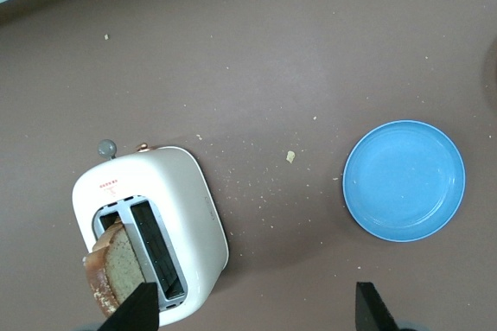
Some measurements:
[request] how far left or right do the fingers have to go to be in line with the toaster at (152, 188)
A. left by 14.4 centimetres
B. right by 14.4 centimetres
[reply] A
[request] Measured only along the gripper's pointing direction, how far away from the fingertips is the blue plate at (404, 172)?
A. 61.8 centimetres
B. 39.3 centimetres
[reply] B
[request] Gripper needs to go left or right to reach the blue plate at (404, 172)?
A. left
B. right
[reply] B
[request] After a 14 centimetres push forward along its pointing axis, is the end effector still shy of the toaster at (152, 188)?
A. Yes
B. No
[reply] A
